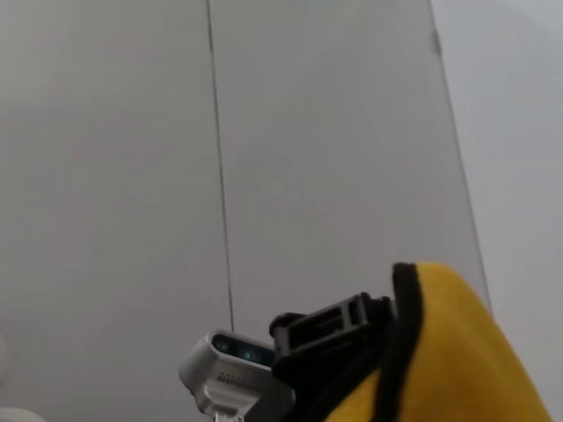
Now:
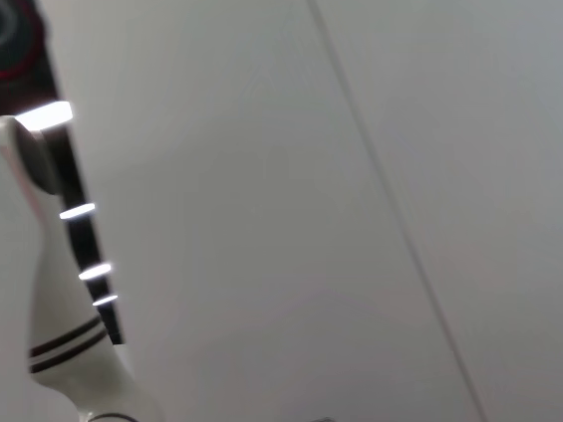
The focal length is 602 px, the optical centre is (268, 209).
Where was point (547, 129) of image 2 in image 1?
[364, 215]
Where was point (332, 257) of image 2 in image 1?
[136, 266]
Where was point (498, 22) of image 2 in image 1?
[355, 109]
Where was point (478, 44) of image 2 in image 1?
[333, 120]
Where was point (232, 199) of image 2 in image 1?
[53, 176]
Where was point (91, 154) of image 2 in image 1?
out of view
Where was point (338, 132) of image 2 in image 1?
[184, 150]
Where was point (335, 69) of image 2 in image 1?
[202, 91]
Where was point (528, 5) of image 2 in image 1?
[383, 104]
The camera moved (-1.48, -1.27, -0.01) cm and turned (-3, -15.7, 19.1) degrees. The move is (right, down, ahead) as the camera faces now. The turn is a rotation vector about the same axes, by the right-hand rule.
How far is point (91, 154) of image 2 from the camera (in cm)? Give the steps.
In image 1: out of view, so can't triangulate
Depth by eye ≈ 82.3 cm
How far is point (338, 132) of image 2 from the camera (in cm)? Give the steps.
In image 1: (184, 150)
Lens distortion: small
Corrected for the turn = (184, 150) rotated by (3, 15.7, -19.1) degrees = (327, 122)
Disparity in x = 327 − 338 = -11 px
Pixels from centre = 327 − 268 = 59 px
Depth = (focal length × move right − pixels from centre × move ahead) ÷ disparity = (602 × (-1.48) − 59 × (-0.01)) ÷ (-11) = (-890.96 − (-0.59)) ÷ (-11) = -890.37 ÷ (-11) = 80.9 cm
